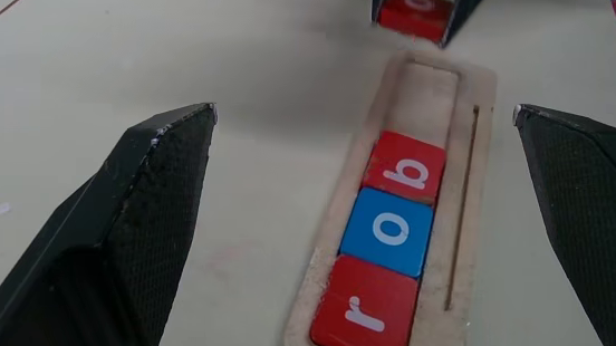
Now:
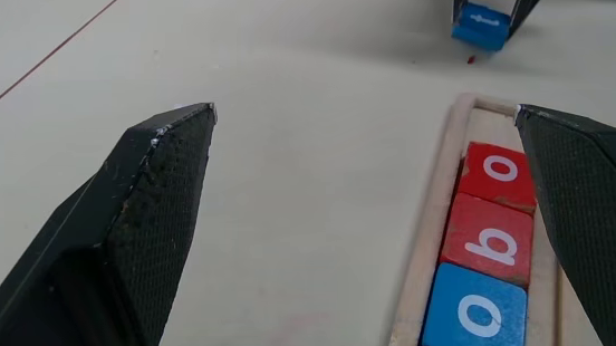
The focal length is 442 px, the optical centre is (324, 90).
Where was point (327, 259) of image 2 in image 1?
[263, 188]
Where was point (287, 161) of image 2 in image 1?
[231, 106]
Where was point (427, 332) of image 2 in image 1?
[345, 243]
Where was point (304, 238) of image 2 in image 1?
[243, 171]
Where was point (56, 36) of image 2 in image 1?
out of view
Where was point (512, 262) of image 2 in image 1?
[423, 188]
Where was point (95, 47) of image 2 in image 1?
[49, 4]
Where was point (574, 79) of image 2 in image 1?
[497, 38]
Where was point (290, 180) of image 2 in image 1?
[233, 122]
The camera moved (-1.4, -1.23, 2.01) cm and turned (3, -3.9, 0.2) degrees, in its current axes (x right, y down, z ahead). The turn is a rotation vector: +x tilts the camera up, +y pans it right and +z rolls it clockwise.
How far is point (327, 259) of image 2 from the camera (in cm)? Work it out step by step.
In image 1: (263, 188)
Lens distortion: small
Corrected for the turn = (263, 188) rotated by (-3, 3.9, -0.2) degrees = (293, 212)
Disparity in y = 212 - 259 = -47 px
Pixels from centre = 212 - 90 = 122 px
Depth = (focal length * move down - pixels from centre * move ahead) / disparity = (442 * (-1.23) - 122 * 2.01) / (-47) = (-543.66 - 245.22) / (-47) = -788.88 / (-47) = 16.8 cm
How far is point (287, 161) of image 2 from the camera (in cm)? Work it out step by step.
In image 1: (231, 106)
Lens distortion: small
Corrected for the turn = (231, 106) rotated by (-3, 3.9, -0.2) degrees = (262, 129)
Disparity in y = 129 - 161 = -32 px
Pixels from centre = 129 - 90 = 39 px
Depth = (focal length * move down - pixels from centre * move ahead) / disparity = (442 * (-1.23) - 39 * 2.01) / (-32) = (-543.66 - 78.39) / (-32) = -622.05 / (-32) = 19.4 cm
